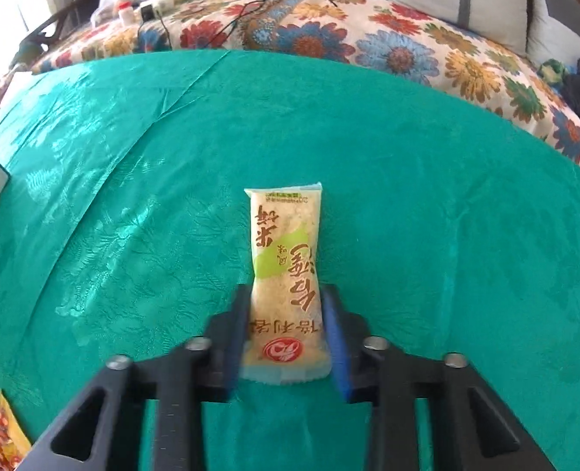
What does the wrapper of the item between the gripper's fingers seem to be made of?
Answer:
Thin plastic film
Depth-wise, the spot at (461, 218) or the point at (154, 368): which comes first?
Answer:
point at (154, 368)
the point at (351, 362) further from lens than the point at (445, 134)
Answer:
No.
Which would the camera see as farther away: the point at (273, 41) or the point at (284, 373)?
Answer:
point at (273, 41)
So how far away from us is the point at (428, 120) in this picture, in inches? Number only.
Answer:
7.1
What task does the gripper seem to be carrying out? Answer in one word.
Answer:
Grasping
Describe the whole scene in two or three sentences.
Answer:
A dark two-fingered gripper reaches in from the bottom over a green covered surface, with its fingers on either side of a small wrapped packet. The packet is tan with a light green patch, a red oval logo and Asian characters. Behind the green surface is a colourful floral fabric with a few items on it, and part of an orange-yellow package shows at the lower left.
